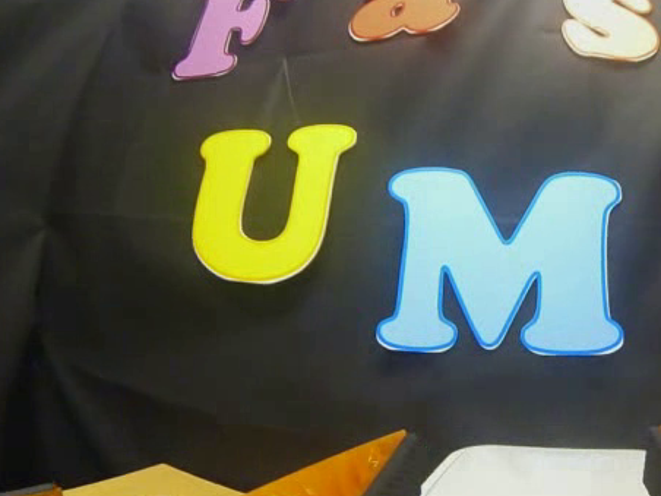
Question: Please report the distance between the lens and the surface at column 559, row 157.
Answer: 24.4in

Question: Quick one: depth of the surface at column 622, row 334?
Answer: 21.2in

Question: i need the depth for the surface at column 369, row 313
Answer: 26.7in

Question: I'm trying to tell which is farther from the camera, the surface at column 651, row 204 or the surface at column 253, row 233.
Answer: The surface at column 253, row 233

